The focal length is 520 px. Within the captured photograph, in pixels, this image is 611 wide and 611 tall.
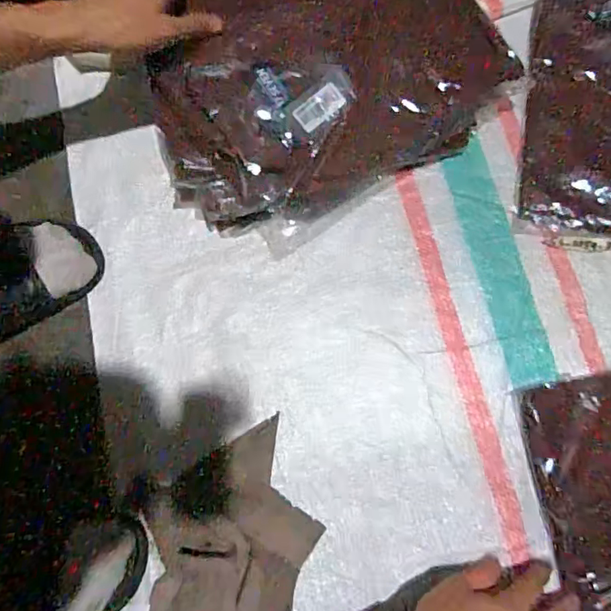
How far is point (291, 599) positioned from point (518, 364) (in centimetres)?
30.6

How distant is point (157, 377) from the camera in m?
0.531

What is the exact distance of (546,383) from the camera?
20.75 inches

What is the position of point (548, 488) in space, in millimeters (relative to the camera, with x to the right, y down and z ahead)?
(228, 170, 505)

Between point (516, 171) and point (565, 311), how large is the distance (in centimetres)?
15.9

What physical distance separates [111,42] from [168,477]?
39.2cm

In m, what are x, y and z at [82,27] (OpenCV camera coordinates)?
(-0.184, -0.230, 0.416)

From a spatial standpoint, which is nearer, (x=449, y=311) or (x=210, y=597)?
(x=210, y=597)

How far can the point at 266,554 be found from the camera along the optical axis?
47.5 centimetres

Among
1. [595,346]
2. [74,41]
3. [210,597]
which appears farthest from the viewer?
[595,346]

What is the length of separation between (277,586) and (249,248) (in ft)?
1.037

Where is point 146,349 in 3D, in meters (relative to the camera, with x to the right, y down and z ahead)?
(-0.162, 0.043, 0.536)

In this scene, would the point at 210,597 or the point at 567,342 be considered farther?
the point at 567,342

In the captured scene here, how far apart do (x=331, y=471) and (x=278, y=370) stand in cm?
10.7

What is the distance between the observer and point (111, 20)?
1.381 feet

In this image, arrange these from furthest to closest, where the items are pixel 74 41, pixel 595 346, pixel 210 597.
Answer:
pixel 595 346
pixel 210 597
pixel 74 41

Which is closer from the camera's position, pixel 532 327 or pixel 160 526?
pixel 160 526

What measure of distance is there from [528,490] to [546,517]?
0.027 metres

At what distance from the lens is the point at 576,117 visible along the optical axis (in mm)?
562

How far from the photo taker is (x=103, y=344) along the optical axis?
0.533 metres

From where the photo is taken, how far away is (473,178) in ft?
1.843

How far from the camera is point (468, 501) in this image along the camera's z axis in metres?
0.508

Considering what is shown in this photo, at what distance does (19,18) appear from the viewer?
0.394 meters
